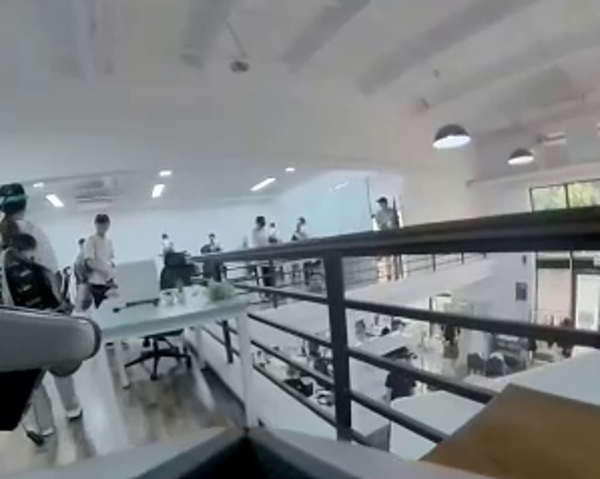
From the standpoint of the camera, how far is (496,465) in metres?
0.283

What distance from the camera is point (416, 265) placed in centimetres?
609.1

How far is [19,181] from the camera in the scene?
2655 millimetres

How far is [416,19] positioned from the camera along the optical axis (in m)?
3.515

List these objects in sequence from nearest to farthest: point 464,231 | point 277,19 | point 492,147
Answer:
point 464,231 < point 277,19 < point 492,147

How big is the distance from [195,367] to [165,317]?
1508 mm

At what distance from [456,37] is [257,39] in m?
2.644

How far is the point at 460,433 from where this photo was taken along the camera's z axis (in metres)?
0.356

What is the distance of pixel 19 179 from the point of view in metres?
2.653

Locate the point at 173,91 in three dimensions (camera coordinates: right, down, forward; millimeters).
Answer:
(-1583, -2002, 3589)

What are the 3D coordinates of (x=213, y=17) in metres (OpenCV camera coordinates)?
(-0.855, -2.524, 2.939)

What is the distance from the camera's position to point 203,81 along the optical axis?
3.784 metres

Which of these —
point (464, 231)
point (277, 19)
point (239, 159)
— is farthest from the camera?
point (239, 159)

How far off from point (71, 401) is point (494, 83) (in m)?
6.872

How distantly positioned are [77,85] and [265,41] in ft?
8.085

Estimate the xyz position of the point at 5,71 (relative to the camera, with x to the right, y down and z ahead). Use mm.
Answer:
(-3234, -2109, 2274)

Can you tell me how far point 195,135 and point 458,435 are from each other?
4.119 metres

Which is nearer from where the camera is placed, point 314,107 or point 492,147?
point 314,107

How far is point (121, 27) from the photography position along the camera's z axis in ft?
8.533

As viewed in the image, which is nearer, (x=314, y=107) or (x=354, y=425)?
(x=354, y=425)

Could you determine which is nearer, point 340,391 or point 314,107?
point 340,391

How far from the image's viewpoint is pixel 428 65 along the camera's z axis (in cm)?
437.5

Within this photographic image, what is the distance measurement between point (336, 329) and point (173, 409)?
1.467 metres
